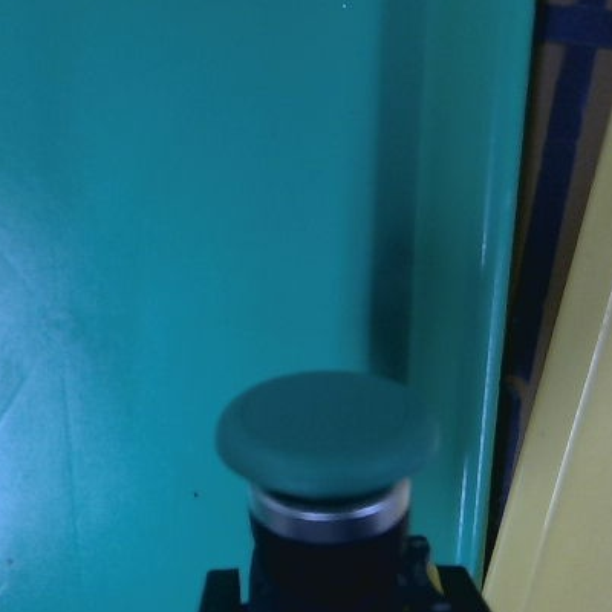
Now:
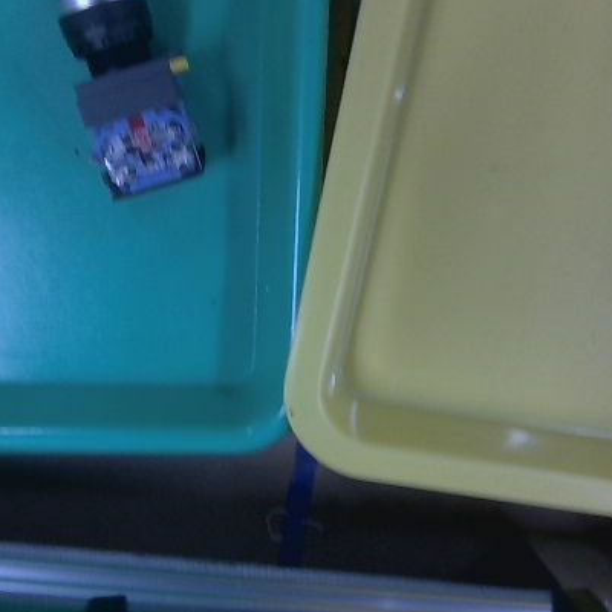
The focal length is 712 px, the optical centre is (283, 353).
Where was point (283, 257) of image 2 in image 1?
hidden
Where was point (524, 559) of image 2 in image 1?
out of view
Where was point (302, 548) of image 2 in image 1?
out of view
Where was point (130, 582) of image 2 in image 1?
out of view
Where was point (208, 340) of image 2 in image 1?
out of view
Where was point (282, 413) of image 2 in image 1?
out of view
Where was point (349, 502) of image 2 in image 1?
out of view
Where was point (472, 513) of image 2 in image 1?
out of view
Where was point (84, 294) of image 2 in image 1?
out of view
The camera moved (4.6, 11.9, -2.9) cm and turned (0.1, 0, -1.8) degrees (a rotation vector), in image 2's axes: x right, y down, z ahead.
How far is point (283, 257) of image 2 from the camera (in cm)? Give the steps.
Match in image 1: hidden, so can't triangulate
Depth by eye: about 25.7 cm
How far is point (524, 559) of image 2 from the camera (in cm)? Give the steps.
Match in image 1: out of view, so can't triangulate
Depth by eye: about 30.1 cm
